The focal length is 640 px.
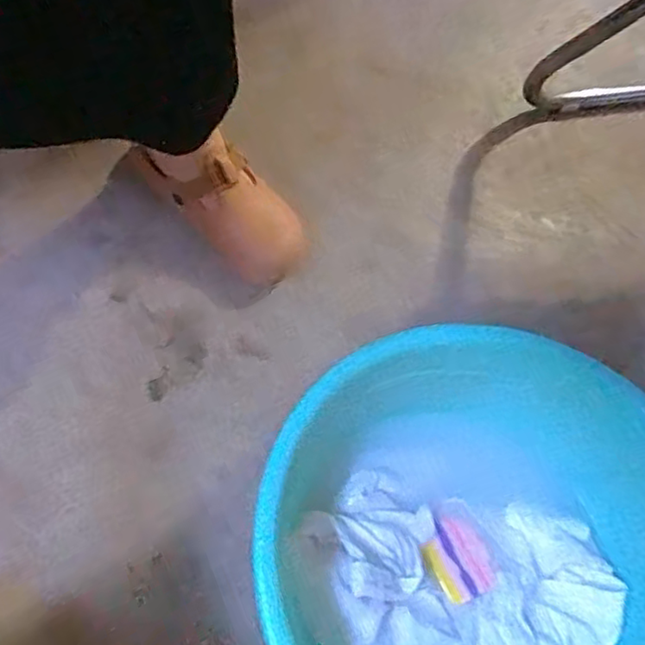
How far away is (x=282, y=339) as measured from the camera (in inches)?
28.22

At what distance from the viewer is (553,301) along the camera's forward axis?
773 millimetres

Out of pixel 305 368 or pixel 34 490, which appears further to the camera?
pixel 305 368

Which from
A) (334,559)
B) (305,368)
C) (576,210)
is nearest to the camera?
(334,559)

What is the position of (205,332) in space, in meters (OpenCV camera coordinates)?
(-0.131, 0.012, 0.702)

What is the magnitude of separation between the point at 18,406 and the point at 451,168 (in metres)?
0.598

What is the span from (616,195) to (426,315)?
0.338m

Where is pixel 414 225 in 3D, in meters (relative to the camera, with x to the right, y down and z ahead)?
(0.110, -0.120, 0.812)

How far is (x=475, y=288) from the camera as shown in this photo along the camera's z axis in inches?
30.37

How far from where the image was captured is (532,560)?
0.610 meters

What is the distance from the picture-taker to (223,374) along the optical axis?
68.8 cm

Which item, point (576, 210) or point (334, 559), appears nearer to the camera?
point (334, 559)

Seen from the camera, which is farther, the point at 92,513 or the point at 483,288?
the point at 483,288

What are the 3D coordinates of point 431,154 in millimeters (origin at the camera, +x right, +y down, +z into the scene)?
(139, -221, 860)

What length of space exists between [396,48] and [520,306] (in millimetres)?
446

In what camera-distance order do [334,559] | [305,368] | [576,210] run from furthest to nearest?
1. [576,210]
2. [305,368]
3. [334,559]

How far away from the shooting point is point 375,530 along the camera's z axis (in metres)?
0.588

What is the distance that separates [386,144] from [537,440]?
43.8cm

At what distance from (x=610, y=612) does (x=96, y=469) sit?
0.476 m

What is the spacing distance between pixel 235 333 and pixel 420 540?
28.1cm

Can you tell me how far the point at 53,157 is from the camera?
734 mm

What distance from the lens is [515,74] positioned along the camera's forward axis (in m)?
0.929

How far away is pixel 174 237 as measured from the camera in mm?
736
